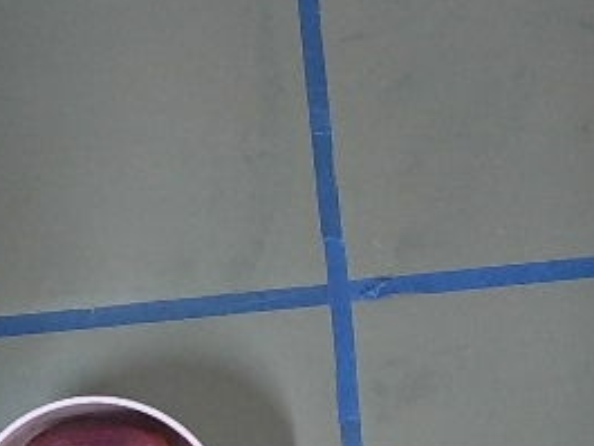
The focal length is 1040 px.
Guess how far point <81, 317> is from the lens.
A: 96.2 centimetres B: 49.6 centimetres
B: 49.6 centimetres
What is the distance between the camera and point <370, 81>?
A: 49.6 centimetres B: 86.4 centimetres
A: 49.6 centimetres
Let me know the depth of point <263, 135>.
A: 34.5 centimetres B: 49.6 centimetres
B: 49.6 centimetres
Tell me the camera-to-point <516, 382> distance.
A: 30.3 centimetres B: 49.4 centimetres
B: 49.4 centimetres
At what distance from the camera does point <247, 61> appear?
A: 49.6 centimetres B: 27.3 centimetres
A: 49.6 centimetres
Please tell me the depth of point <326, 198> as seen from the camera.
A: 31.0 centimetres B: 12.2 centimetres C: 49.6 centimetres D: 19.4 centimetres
C: 49.6 centimetres
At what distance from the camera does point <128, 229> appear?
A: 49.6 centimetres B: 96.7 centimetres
A: 49.6 centimetres
